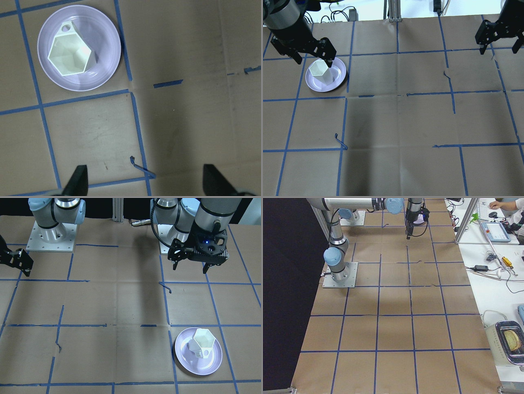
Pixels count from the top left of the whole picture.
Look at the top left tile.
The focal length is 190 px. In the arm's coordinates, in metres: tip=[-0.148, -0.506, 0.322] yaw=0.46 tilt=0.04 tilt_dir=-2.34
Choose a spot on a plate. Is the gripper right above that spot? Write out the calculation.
Plate: pixel (103, 67)
Going straight down, the gripper lands at: (141, 105)
Gap right in the picture: about -0.093 m
Gap up in the picture: about 0.098 m
Picture right, in the arm's axes = (cos(yaw), sin(yaw)) = (cos(0.46), sin(0.46)) = (0.896, 0.444)
Picture up, in the arm's axes = (-sin(yaw), cos(yaw)) = (-0.444, 0.896)
Move = gap right * picture right + gap up * picture up = -0.093 * (0.896, 0.444) + 0.098 * (-0.444, 0.896) = (-0.127, 0.047) m
New position = tip + move = (-0.148, -0.506) + (-0.127, 0.047) = (-0.275, -0.459) m
Length of the move = sqrt((-0.127)^2 + 0.047^2) = 0.135 m
Lined up (within 0.02 m)? 0.135 >= 0.02, so no
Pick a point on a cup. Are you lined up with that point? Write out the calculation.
Cup: pixel (69, 54)
Going straight down, the gripper lands at: (141, 105)
Gap right in the picture: about -0.170 m
Gap up in the picture: about 0.129 m
Picture right, in the arm's axes = (cos(yaw), sin(yaw)) = (cos(0.46), sin(0.46)) = (0.896, 0.444)
Picture up, in the arm's axes = (-sin(yaw), cos(yaw)) = (-0.444, 0.896)
Move = gap right * picture right + gap up * picture up = -0.170 * (0.896, 0.444) + 0.129 * (-0.444, 0.896) = (-0.210, 0.040) m
New position = tip + move = (-0.148, -0.506) + (-0.210, 0.040) = (-0.358, -0.466) m
Length of the move = sqrt((-0.210)^2 + 0.040^2) = 0.214 m
Lined up (within 0.02 m)? 0.214 >= 0.02, so no
